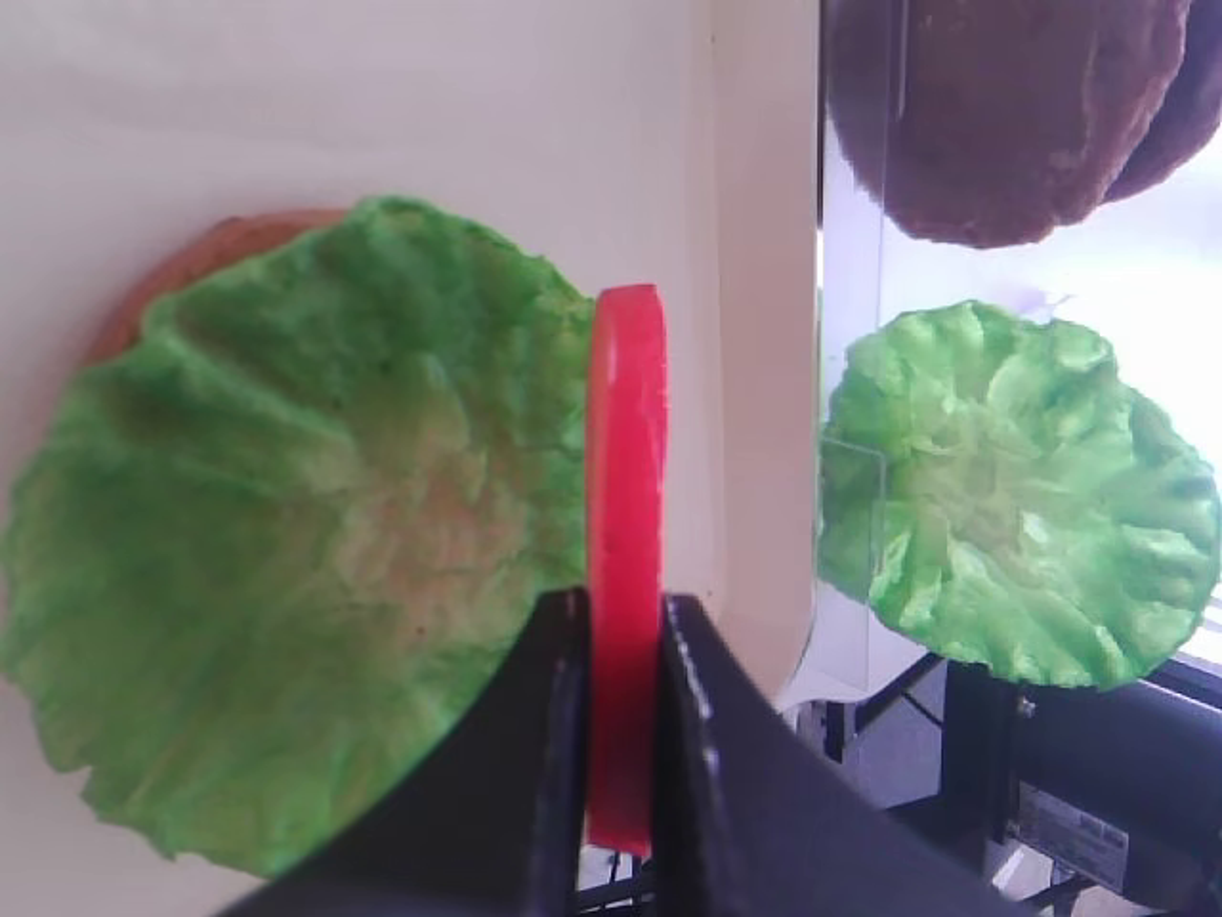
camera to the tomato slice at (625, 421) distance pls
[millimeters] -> 104 mm
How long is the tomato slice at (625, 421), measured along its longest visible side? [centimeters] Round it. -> 6 cm
